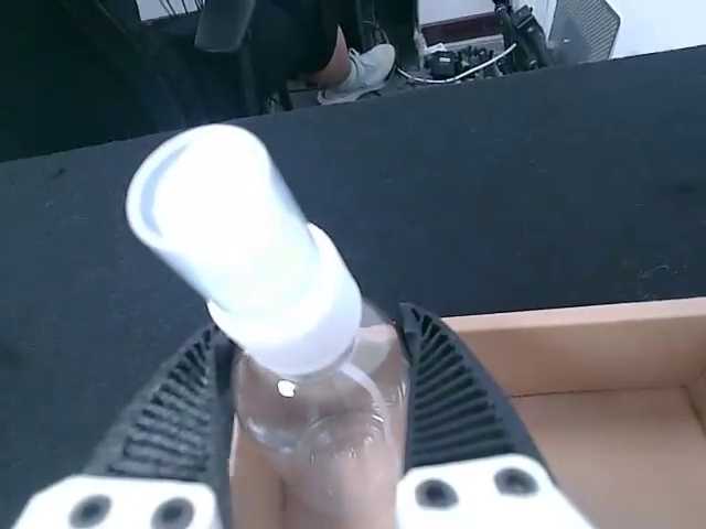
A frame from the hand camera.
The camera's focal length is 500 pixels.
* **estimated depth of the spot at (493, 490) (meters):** 0.077
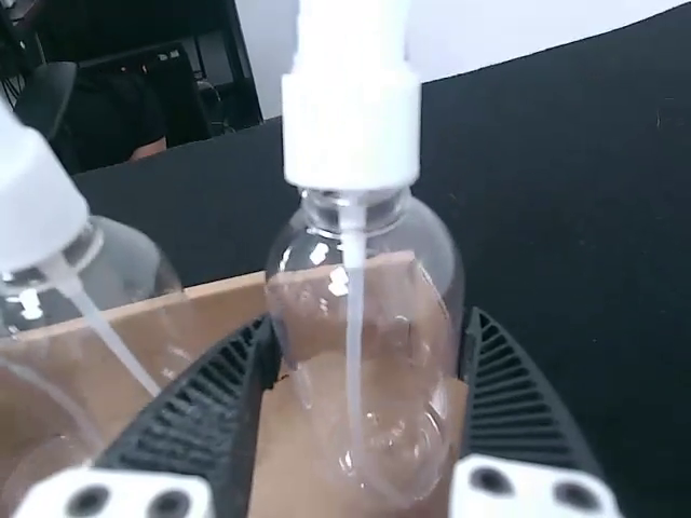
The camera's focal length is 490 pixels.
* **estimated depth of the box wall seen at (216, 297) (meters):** 0.145
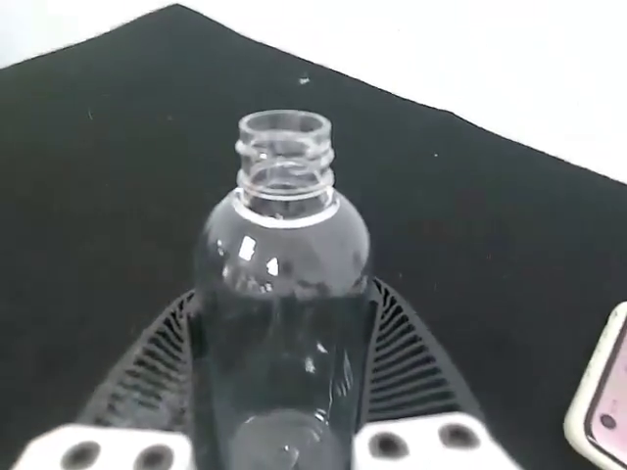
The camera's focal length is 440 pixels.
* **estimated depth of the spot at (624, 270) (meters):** 0.204
